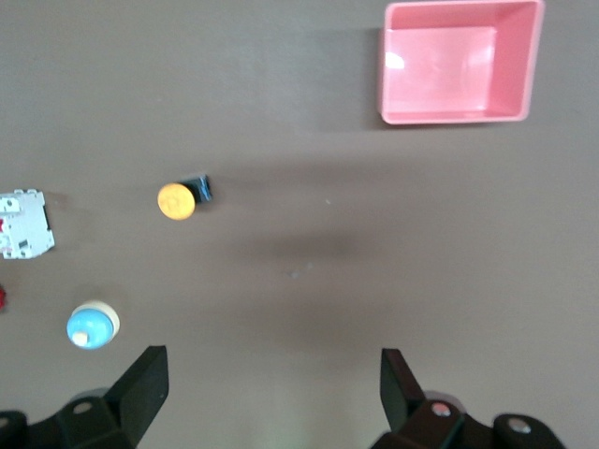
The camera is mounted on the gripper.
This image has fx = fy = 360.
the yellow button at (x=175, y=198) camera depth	38.6 cm
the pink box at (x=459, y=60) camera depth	41.1 cm
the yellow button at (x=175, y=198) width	3.9 cm
